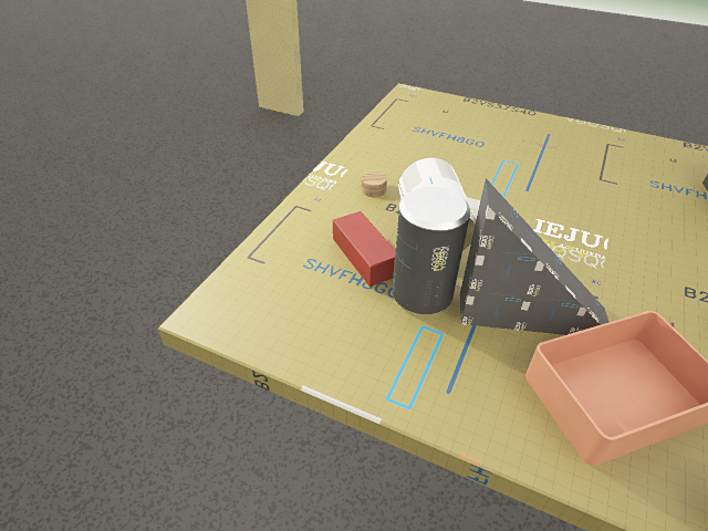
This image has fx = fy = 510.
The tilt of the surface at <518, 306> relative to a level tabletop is 90 deg.
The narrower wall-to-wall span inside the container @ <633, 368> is 9.4 cm.
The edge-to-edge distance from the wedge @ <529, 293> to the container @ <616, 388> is 0.4 cm.
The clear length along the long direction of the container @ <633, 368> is 13.0 cm.
